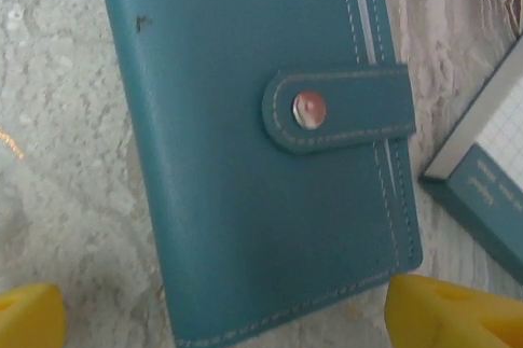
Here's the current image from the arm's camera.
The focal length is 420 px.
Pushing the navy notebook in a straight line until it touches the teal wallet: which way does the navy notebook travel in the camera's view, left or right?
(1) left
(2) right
1

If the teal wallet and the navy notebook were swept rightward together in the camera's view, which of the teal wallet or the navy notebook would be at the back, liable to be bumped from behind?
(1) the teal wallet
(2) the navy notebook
1

